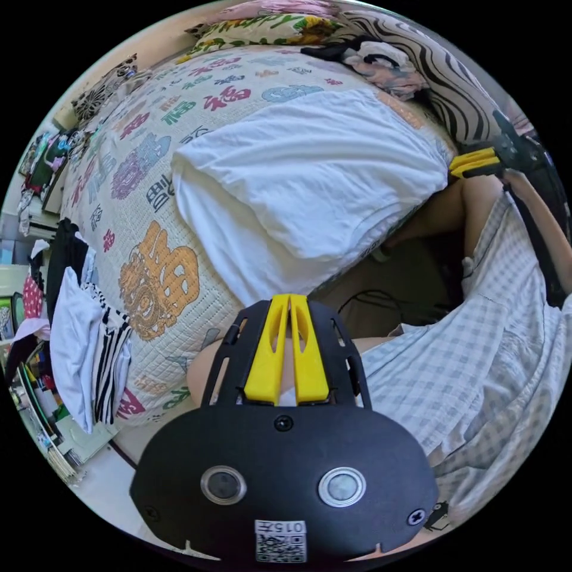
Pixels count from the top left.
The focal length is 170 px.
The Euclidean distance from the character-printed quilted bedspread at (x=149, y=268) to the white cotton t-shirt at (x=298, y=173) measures 11.7 inches.
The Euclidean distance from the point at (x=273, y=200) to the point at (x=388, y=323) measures 33.1 inches.
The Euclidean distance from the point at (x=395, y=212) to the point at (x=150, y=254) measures 17.8 inches.
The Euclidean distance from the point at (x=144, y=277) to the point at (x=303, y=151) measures 13.8 inches.
